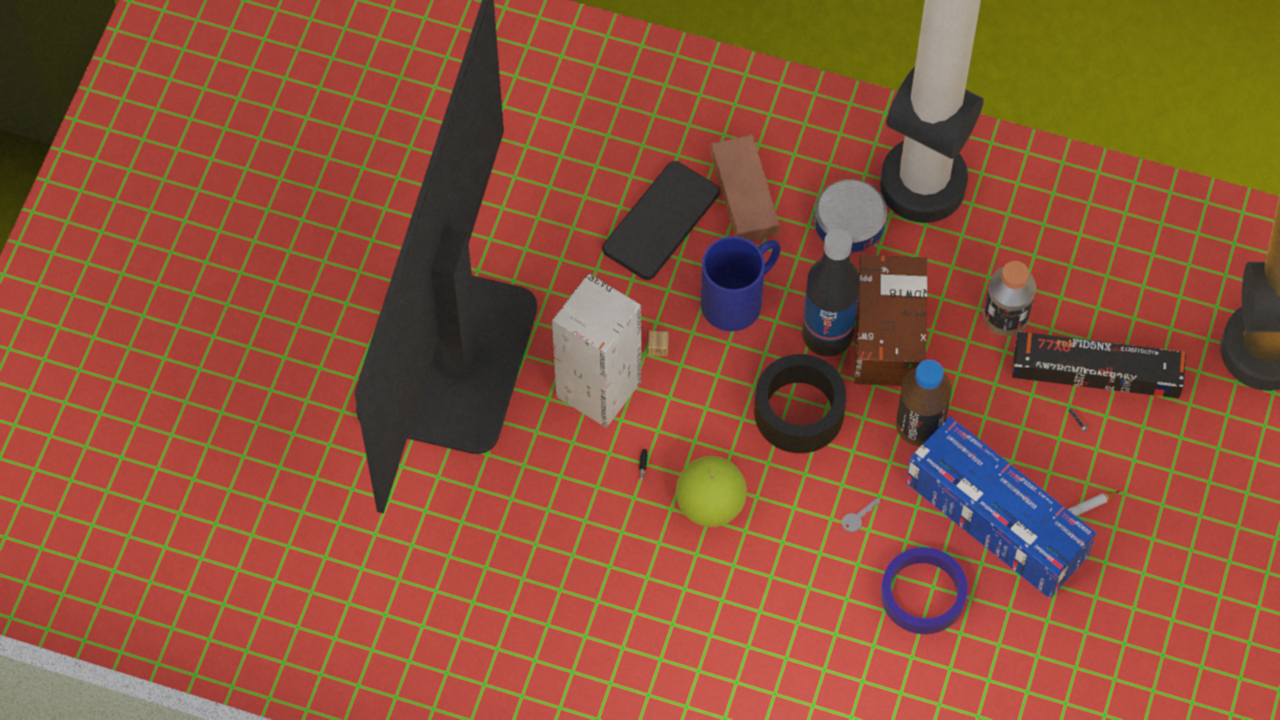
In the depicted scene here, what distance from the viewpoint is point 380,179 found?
151.52 inches

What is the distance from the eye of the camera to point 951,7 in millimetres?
3425

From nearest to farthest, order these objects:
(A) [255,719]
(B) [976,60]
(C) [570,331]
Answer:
(A) [255,719] → (C) [570,331] → (B) [976,60]

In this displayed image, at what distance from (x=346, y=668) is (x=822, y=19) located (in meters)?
1.615

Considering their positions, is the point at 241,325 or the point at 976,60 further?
the point at 976,60

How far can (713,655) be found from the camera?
358.3 cm

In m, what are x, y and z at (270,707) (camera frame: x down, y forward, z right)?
(0.385, 3.557, -0.410)

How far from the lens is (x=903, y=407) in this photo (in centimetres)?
363.5

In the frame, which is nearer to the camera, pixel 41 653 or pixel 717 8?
pixel 41 653

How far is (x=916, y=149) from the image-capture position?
371.6 cm

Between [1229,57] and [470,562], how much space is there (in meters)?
1.710

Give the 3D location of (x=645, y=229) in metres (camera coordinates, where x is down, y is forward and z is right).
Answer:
(-0.155, 3.809, 0.007)

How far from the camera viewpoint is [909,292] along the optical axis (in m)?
3.706

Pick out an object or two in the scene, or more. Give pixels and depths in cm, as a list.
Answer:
- bottle (831, 298): 361.6 cm

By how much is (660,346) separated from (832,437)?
22.7 centimetres

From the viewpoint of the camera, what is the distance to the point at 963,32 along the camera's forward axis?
3477 millimetres

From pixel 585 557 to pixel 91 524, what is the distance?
56.5 cm

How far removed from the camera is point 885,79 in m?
4.763
